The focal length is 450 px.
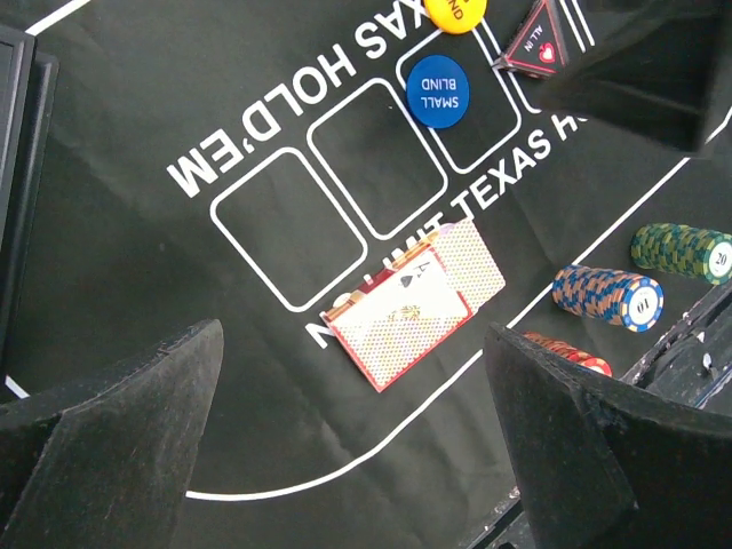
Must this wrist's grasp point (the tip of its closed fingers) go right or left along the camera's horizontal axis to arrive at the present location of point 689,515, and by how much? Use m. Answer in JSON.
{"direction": "right", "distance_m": 0.046}

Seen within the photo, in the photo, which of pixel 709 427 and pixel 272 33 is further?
pixel 272 33

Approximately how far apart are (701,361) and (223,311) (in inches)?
19.03

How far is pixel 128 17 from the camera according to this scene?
0.251 meters

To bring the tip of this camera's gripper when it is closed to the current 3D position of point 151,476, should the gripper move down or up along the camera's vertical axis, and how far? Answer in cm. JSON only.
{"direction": "down", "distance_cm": 2.7}

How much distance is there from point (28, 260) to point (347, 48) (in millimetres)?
233

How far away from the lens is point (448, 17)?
0.308 metres

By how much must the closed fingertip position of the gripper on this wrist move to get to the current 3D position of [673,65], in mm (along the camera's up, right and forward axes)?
(97, 119, 15)

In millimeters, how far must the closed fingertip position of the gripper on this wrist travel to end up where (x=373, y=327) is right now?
159

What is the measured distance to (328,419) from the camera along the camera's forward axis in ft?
1.084

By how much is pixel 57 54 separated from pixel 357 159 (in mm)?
181

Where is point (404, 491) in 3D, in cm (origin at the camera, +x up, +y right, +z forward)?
(-17.4, 3.8, 36.3)

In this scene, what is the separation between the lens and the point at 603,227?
38.7cm

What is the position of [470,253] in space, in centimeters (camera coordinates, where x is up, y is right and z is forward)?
(1.8, 8.2, 32.5)

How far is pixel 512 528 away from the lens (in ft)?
1.365

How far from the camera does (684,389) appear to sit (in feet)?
1.511

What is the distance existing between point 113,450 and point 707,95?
21.6 cm

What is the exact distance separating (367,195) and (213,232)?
0.107m

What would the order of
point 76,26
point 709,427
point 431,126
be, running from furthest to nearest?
point 431,126 > point 76,26 > point 709,427

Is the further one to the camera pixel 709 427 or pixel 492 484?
pixel 492 484

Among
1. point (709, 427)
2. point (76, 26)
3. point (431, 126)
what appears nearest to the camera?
point (709, 427)

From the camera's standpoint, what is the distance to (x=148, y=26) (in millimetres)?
255

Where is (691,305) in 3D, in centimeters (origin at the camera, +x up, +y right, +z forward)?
(-2.8, 33.2, 44.0)

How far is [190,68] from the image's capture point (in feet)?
0.869

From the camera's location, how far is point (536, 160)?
353 mm

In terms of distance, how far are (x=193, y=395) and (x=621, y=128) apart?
21.0cm
